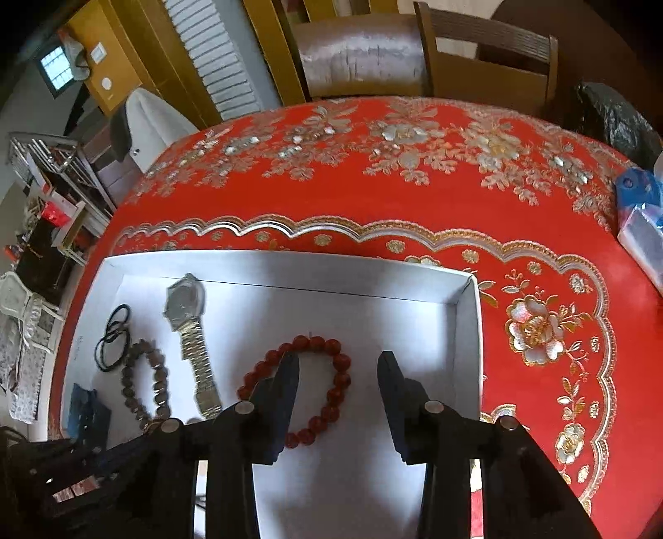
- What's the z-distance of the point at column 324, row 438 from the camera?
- approximately 12.1 cm
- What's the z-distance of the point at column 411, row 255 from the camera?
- approximately 16.1 cm
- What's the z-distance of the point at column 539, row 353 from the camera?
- approximately 11.6 cm
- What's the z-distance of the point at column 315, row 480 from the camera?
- approximately 11.1 cm
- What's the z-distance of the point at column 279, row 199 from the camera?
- approximately 21.1 cm
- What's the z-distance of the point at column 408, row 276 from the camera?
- approximately 12.7 cm
